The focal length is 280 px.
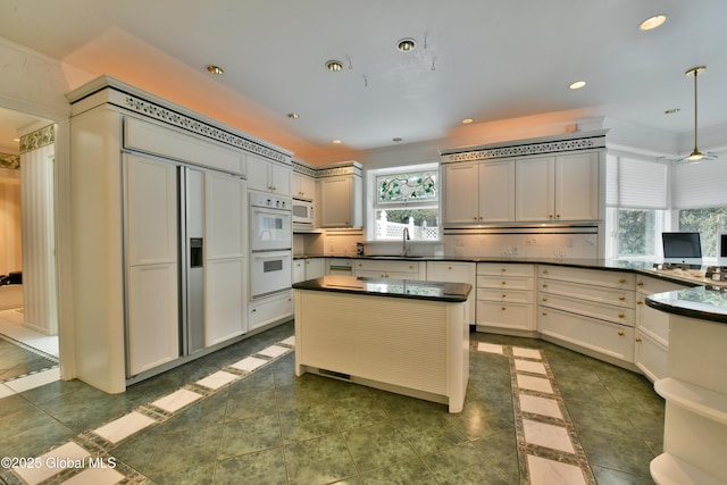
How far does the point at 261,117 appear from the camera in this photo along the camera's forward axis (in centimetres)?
362

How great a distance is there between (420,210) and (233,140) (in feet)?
9.73

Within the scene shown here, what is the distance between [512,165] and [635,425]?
297 centimetres

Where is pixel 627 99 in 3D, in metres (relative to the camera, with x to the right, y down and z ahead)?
(2.95, -1.60, 3.16)

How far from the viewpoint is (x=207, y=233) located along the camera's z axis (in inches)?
112

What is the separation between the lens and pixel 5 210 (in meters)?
5.20

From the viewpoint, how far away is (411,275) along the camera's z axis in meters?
4.03

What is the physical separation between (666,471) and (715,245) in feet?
14.9

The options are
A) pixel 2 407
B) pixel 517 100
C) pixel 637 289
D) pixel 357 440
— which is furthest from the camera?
pixel 517 100

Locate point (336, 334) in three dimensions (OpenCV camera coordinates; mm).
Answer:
(-216, 746, 2293)

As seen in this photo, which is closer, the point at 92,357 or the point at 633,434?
the point at 633,434

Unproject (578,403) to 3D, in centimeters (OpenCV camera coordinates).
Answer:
(156, 117, 204)

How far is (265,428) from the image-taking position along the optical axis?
1.78m

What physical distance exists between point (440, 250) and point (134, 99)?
3991 mm

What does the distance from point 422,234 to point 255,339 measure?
293cm

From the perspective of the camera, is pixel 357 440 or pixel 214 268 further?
pixel 214 268

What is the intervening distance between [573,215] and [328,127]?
339 centimetres

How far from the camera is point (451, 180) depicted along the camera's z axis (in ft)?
13.6

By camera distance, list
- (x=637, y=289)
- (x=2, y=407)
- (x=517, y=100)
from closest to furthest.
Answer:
(x=2, y=407)
(x=637, y=289)
(x=517, y=100)

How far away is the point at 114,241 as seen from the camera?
7.03ft

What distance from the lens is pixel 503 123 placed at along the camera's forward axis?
12.6 feet

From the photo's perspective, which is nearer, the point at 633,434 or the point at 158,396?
the point at 633,434

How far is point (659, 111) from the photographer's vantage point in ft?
11.3
